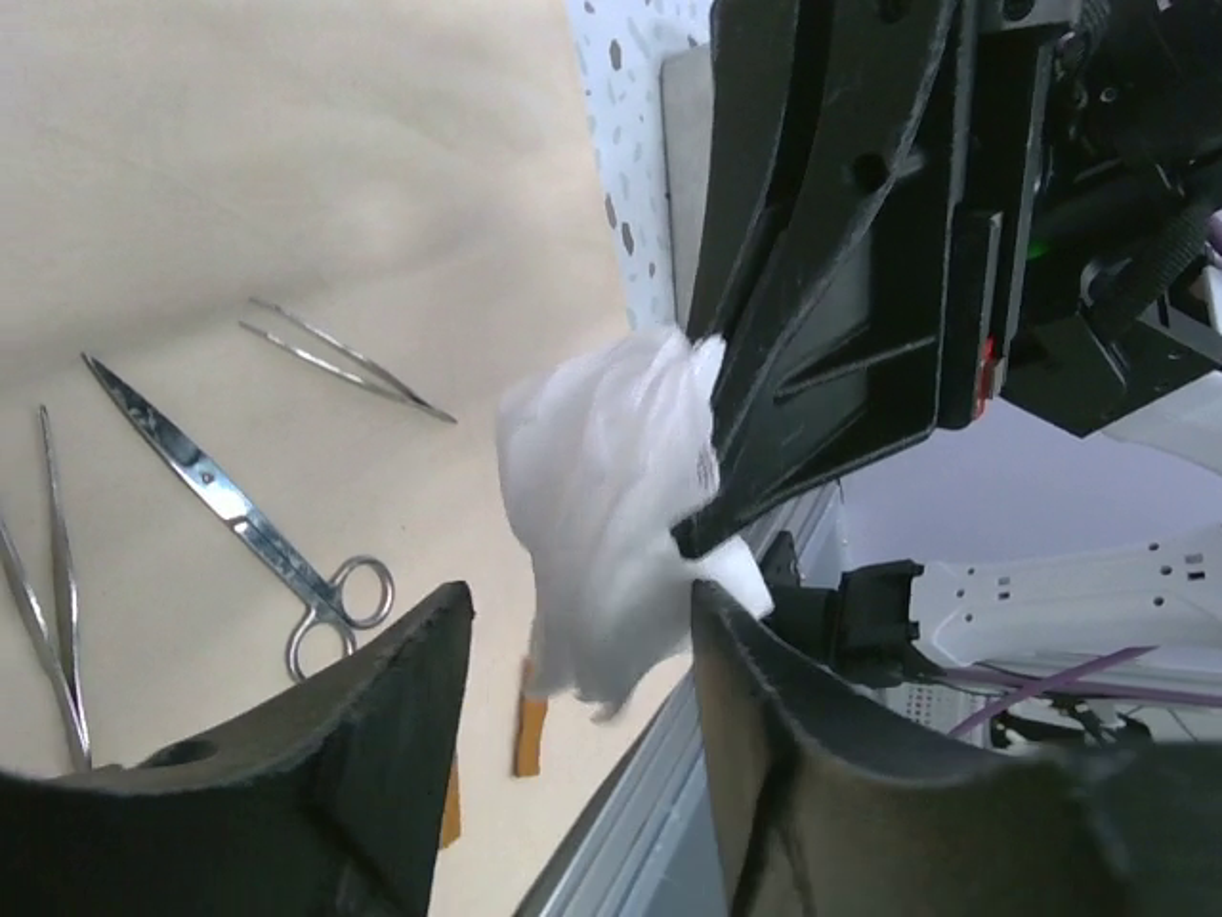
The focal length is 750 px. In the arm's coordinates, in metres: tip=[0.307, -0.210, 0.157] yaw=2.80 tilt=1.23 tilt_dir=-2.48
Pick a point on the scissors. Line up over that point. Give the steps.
Scissors: pixel (172, 444)
Spot straight below the gripper: (582, 587)
Error right in the picture ≈ -0.009 m
Error up in the picture ≈ 0.036 m
Picture right, in the arm's axes = (cos(yaw), sin(yaw)) = (cos(2.80), sin(2.80)) = (-0.942, 0.335)
Picture up, in the arm's axes = (-sin(yaw), cos(yaw)) = (-0.335, -0.942)
Move = error right * picture right + error up * picture up = -0.009 * (-0.942, 0.335) + 0.036 * (-0.335, -0.942) = (-0.004, -0.037) m
Goal = tip + move = (0.307, -0.210) + (-0.004, -0.037) = (0.303, -0.247) m
Length of the move = sqrt((-0.004)^2 + (-0.037)^2) = 0.037 m
Lined up before the move (within 0.02 m)? 0.037 >= 0.02, so no
